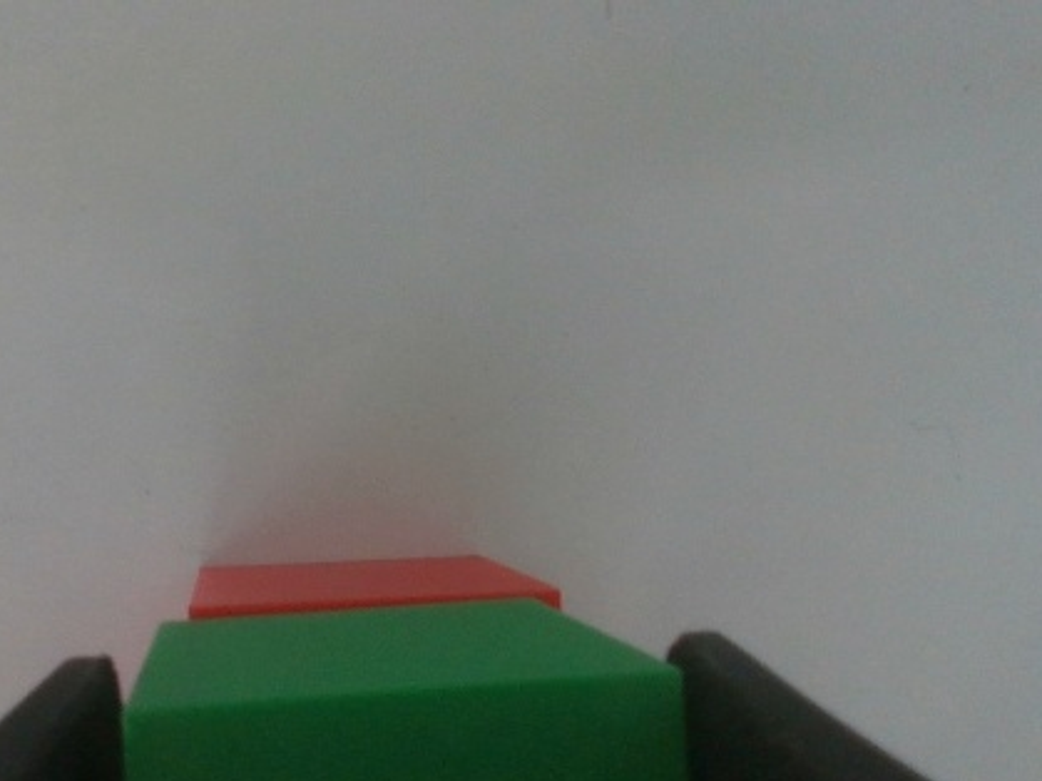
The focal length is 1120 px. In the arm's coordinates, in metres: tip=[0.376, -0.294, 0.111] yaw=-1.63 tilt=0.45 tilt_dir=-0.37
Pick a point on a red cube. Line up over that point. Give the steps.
Red cube: at (371, 590)
Spot straight below the gripper: (418, 723)
Gap right in the picture ≈ 0.003 m
Gap up in the picture ≈ 0.009 m
Picture right, in the arm's axes = (cos(yaw), sin(yaw)) = (cos(-1.63), sin(-1.63)) = (-0.059, -0.998)
Picture up, in the arm's axes = (-sin(yaw), cos(yaw)) = (0.998, -0.059)
Move = gap right × picture right + gap up × picture up = 0.003 × (-0.059, -0.998) + 0.009 × (0.998, -0.059) = (0.009, -0.004) m
Goal = tip + move = (0.376, -0.294) + (0.009, -0.004) = (0.385, -0.298) m
Length of the move = √(0.009² + (-0.004)²) = 0.010 m
Lined up before moving (within 0.02 m)? 0.010 < 0.02, so yes
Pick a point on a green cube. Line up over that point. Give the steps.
Green cube: at (404, 762)
Spot straight below the gripper: (418, 723)
Gap right in the picture ≈ -0.004 m
Gap up in the picture ≈ 0.000 m
Picture right, in the arm's axes = (cos(yaw), sin(yaw)) = (cos(-1.63), sin(-1.63)) = (-0.059, -0.998)
Picture up, in the arm's axes = (-sin(yaw), cos(yaw)) = (0.998, -0.059)
Move = gap right × picture right + gap up × picture up = -0.004 × (-0.059, -0.998) + 0.000 × (0.998, -0.059) = (0.000, 0.004) m
Goal = tip + move = (0.376, -0.294) + (0.000, 0.004) = (0.376, -0.290) m
Length of the move = √(0.000² + 0.004²) = 0.004 m
Lined up before moving (within 0.02 m)? 0.004 < 0.02, so yes
